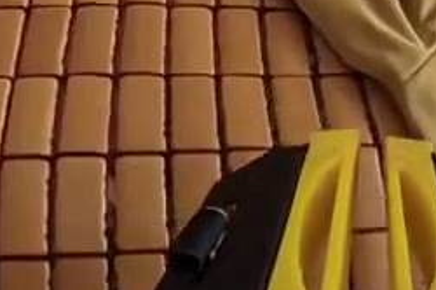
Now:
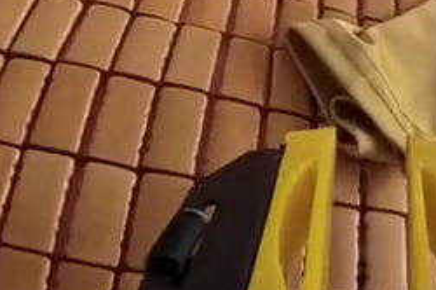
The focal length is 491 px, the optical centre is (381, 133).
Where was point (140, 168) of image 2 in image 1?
out of view
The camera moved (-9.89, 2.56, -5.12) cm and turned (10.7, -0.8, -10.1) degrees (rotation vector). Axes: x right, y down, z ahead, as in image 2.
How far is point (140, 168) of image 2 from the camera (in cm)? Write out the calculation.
In image 1: out of view, so can't triangulate
Depth by eye: about 17.7 cm
